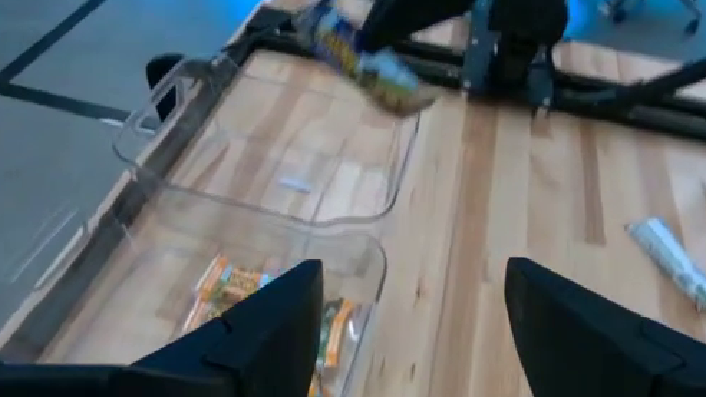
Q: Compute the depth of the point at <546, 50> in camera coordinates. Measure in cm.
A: Estimated at 64.6 cm.
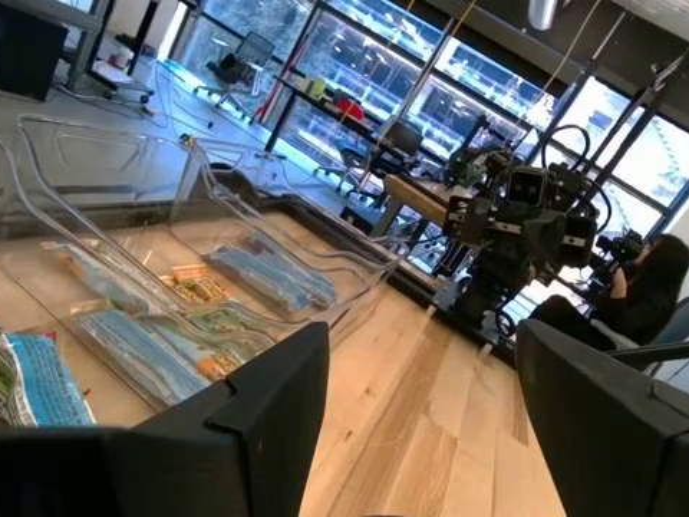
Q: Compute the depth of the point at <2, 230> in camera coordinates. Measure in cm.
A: Estimated at 38.8 cm.
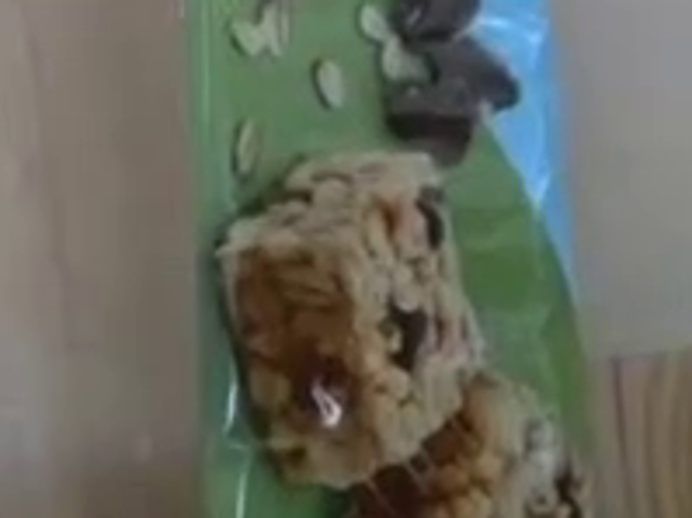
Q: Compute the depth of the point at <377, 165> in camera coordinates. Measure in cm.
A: Estimated at 9.4 cm.
